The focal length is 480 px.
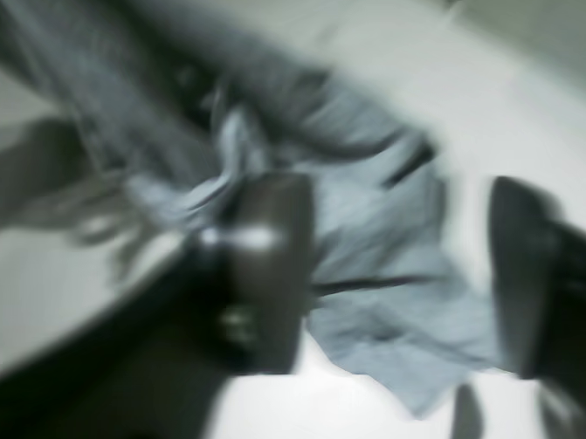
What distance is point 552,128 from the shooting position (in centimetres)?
47.5

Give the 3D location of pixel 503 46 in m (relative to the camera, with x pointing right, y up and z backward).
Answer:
(0.239, 0.199, -0.516)

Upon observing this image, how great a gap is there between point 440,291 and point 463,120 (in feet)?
0.66

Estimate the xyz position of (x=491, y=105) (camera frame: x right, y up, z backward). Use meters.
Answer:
(0.219, 0.128, -0.503)

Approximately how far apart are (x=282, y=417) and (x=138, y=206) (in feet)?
0.88

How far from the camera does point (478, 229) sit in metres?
0.45

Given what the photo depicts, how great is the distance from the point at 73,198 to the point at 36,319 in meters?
0.13

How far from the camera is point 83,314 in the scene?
1.691 ft

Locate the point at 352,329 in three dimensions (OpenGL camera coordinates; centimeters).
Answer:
(5.4, -9.9, -42.6)

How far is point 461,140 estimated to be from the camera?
0.49m

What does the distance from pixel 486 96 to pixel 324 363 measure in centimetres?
33.6

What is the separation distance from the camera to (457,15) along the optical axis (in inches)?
21.83

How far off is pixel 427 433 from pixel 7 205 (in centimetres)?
49.5

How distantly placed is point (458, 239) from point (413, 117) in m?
0.15

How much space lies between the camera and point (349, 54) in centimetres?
56.9

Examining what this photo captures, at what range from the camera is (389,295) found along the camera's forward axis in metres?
0.42

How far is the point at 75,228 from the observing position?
1.823ft

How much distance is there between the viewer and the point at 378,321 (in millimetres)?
420
